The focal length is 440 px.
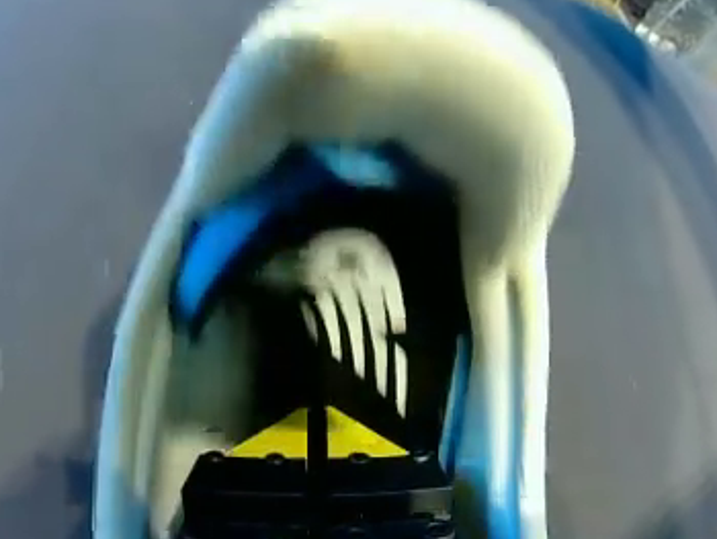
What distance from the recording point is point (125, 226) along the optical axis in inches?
5.52

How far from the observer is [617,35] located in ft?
0.845

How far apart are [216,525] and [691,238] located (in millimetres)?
291

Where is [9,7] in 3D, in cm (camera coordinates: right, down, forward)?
(-19.0, -14.4, 14.6)

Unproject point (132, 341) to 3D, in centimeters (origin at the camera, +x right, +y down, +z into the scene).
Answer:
(-4.4, 1.5, 7.5)

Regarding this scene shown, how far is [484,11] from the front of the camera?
218mm

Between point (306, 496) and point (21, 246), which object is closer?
point (306, 496)

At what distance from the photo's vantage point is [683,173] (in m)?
0.232

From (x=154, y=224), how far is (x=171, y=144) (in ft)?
0.111

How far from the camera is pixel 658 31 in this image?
1576mm

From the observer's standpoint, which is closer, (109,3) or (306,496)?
(306,496)

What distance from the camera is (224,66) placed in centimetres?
16.6

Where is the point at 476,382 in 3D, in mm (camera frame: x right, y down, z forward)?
(23, 22, 80)

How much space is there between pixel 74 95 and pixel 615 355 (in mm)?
273

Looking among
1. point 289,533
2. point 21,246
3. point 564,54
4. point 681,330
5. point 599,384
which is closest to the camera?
point 289,533

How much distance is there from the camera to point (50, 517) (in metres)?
0.106

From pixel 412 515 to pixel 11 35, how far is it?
0.850 feet

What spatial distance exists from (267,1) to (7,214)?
0.157m

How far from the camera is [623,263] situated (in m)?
0.194

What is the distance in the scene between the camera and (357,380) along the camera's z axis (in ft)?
0.381

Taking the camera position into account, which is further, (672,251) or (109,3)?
(672,251)

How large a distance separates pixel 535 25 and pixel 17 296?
310 millimetres

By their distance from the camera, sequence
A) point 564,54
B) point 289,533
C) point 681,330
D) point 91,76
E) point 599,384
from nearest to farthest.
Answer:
point 289,533 < point 91,76 < point 599,384 < point 681,330 < point 564,54
